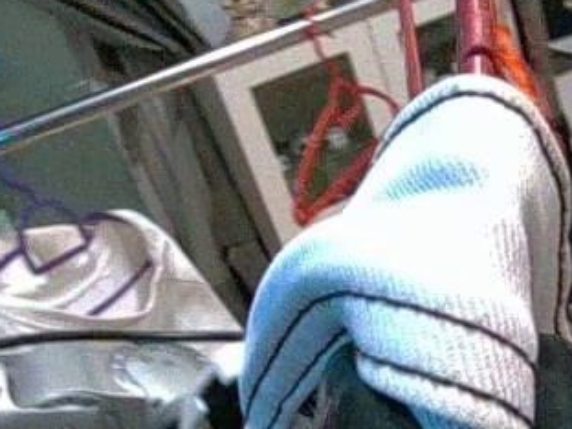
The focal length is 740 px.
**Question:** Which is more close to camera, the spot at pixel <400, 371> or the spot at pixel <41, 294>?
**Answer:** spot at pixel <400, 371>

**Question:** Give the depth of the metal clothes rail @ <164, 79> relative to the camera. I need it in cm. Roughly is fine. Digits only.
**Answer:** 76

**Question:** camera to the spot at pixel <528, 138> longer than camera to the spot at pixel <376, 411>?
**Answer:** Yes.

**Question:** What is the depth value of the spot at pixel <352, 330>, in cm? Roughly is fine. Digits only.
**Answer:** 8

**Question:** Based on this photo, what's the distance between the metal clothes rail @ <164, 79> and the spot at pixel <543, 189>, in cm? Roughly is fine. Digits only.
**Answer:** 70

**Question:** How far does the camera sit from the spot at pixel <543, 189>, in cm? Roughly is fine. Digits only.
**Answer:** 9

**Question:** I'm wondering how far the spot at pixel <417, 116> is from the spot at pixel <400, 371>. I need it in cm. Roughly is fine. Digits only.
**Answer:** 4

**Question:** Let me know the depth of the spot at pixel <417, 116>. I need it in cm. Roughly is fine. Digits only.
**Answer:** 10

